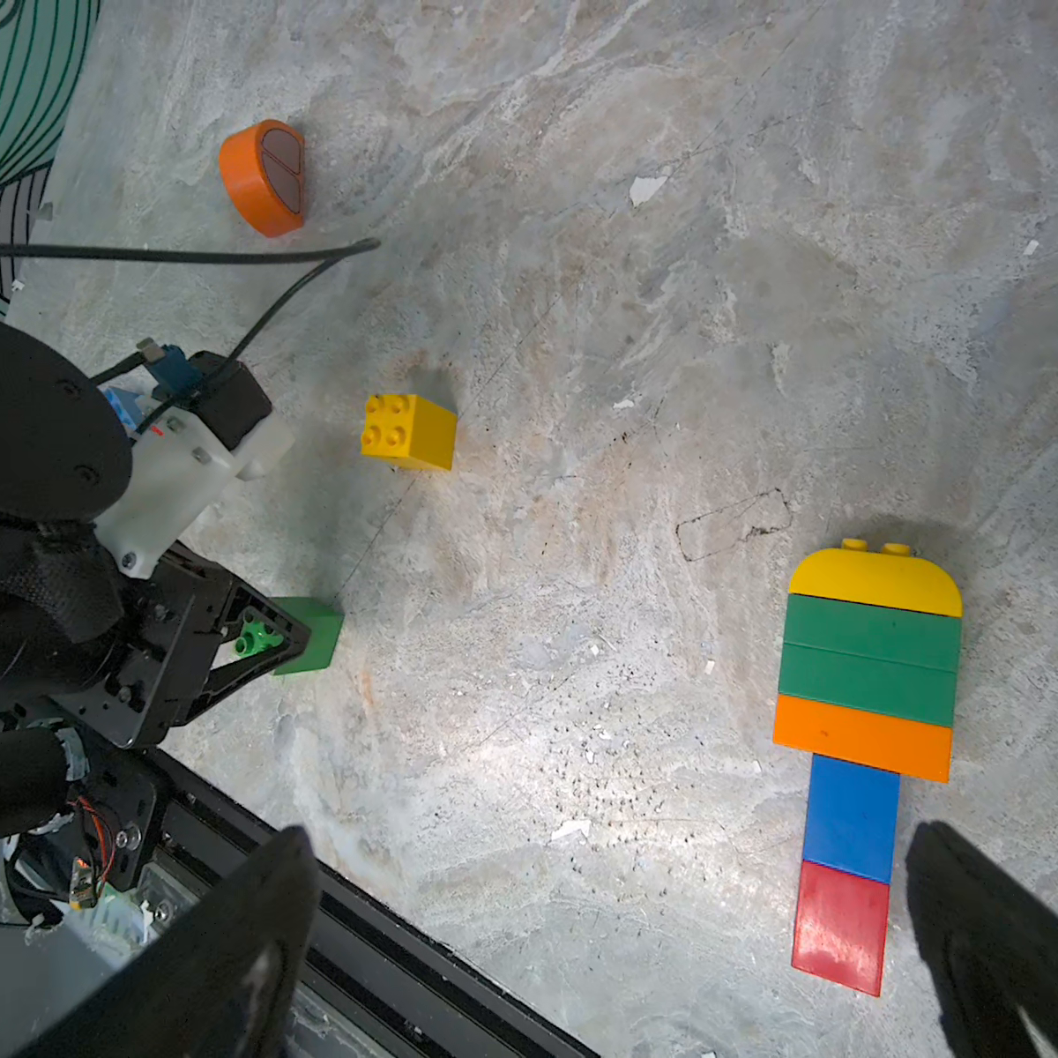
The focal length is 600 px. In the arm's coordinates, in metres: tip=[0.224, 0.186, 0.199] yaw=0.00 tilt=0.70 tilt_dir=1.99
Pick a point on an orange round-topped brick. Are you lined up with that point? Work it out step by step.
Orange round-topped brick: pixel (262, 178)
Spot straight below the gripper: (741, 708)
Error right in the picture ≈ -0.290 m
Error up in the picture ≈ 0.301 m
Picture right, in the arm's axes = (cos(yaw), sin(yaw)) = (cos(0.00), sin(0.00)) = (1.000, 0.000)
Picture up, in the arm's axes = (-sin(yaw), cos(yaw)) = (0.000, 1.000)
Move = error right · picture right + error up · picture up = -0.290 · (1.000, 0.000) + 0.301 · (0.000, 1.000) = (-0.290, 0.301) m
New position = tip + move = (0.224, 0.186) + (-0.290, 0.301) = (-0.066, 0.487) m
Distance to move = √((-0.290)² + 0.301²) = 0.418 m
Lined up (within 0.02 m)? 0.418 ≥ 0.02, so no
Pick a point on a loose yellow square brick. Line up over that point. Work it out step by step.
Loose yellow square brick: pixel (408, 431)
Spot straight below the gripper: (741, 708)
Error right in the picture ≈ -0.166 m
Error up in the picture ≈ 0.131 m
Picture right, in the arm's axes = (cos(yaw), sin(yaw)) = (cos(0.00), sin(0.00)) = (1.000, 0.000)
Picture up, in the arm's axes = (-sin(yaw), cos(yaw)) = (0.000, 1.000)
Move = error right · picture right + error up · picture up = -0.166 · (1.000, 0.000) + 0.131 · (0.000, 1.000) = (-0.166, 0.131) m
New position = tip + move = (0.224, 0.186) + (-0.166, 0.131) = (0.058, 0.317) m
Distance to move = √((-0.166)² + 0.131²) = 0.211 m
Already lined up (within 0.02 m)? 0.211 ≥ 0.02, so no
